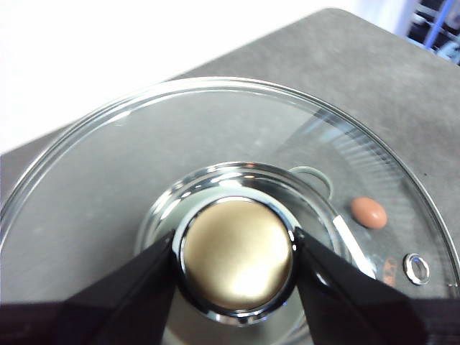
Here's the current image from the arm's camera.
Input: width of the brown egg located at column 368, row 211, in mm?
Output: 43 millimeters
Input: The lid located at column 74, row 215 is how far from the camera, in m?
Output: 0.503 meters
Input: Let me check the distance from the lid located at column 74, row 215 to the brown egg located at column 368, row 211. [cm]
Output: 45.4 centimeters
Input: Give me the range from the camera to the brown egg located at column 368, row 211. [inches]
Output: 20.1 inches
